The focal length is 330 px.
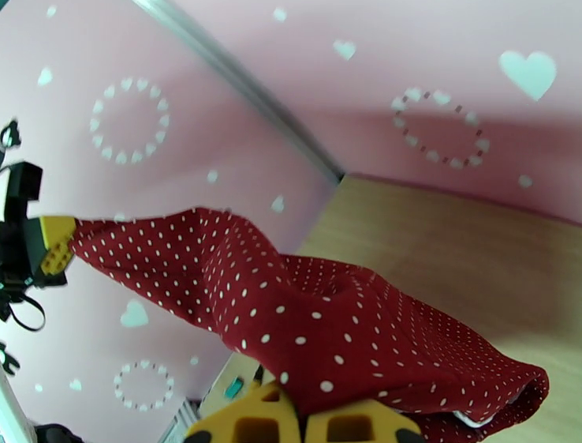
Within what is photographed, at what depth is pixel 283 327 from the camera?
0.286ft

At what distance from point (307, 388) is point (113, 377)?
0.794 meters

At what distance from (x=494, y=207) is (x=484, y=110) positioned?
0.208 m

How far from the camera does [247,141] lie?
72.0 centimetres

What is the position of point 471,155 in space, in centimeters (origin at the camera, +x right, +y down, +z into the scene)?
(27.9, -10.3, 45.1)

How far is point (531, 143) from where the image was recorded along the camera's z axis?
332mm

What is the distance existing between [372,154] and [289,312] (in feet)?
2.027

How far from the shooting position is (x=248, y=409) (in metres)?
0.070

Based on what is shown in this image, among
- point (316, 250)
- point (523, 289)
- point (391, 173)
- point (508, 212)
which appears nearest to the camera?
point (523, 289)

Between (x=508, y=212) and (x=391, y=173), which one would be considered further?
(x=391, y=173)

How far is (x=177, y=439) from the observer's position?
2.277ft

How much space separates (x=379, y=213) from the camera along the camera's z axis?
2.202 ft

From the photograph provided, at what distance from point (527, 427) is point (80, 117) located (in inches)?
35.28

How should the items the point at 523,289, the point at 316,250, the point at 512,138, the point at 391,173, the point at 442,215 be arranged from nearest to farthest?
the point at 512,138 < the point at 523,289 < the point at 442,215 < the point at 391,173 < the point at 316,250

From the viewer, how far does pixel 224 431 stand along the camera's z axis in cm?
6.0

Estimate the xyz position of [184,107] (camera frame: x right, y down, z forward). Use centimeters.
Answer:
(-22.0, -23.4, 62.9)

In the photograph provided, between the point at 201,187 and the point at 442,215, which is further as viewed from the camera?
the point at 201,187

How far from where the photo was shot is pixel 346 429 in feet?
0.226

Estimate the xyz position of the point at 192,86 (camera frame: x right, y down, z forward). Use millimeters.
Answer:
(-204, -280, 626)

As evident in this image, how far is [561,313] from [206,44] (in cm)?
78.9

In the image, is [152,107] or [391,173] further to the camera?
[391,173]

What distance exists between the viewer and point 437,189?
0.604 m

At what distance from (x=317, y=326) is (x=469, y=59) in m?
0.362
